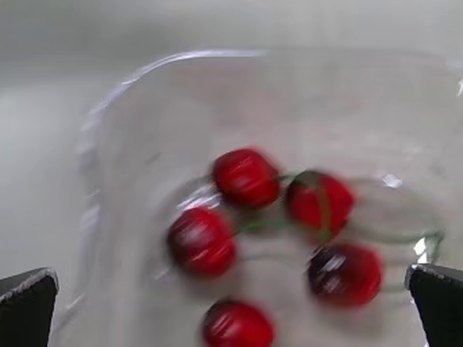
the red cherry at pixel (x=244, y=174) camera distance (m) ... 0.237
the red cherry at pixel (x=244, y=174) measured width (m) ... 0.030
3D distance between the red cherry at pixel (x=244, y=174) and the pinched cherry at pixel (x=235, y=327) (m) ... 0.069
